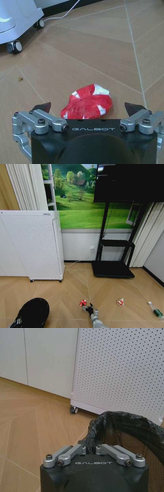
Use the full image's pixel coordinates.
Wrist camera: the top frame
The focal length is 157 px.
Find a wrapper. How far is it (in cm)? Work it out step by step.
Pixel: (88, 101)
Opposite edges: (68, 101), (112, 101)
Apparent size = 112 − 68 = 44 px
True size ≈ 7.4 cm
Distance = focal length × true size / apparent size = 157 × 7.4 / 44 = 26.4 cm
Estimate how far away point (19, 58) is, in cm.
60.5
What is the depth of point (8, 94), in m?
0.41
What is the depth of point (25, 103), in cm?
36.0
